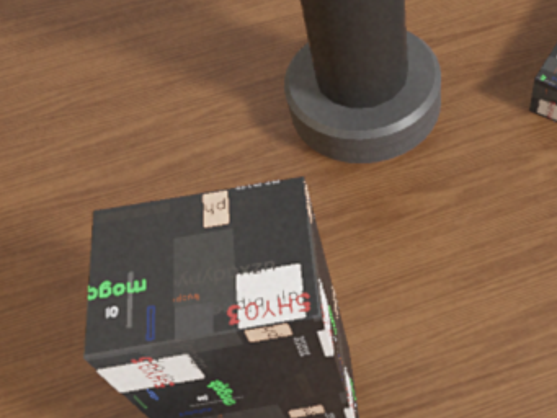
What's the camera-distance offset of the surface at (422,410) beyond the surface at (231,337), in inches?

roughly 5.7 inches

the depth at the surface at (260,200), in inches?

roughly 11.5 inches

Which is at a greater distance from the camera, the surface at (392,276) or the surface at (255,131)?

the surface at (255,131)

what is distance of the surface at (276,250) to the camera
Answer in inches.

roughly 11.0 inches

What's the depth to the surface at (164,335), in inches?

roughly 10.5 inches

Measure how far the surface at (164,335) and the surface at (260,200) are from each other. Answer in inches.

roughly 2.5 inches

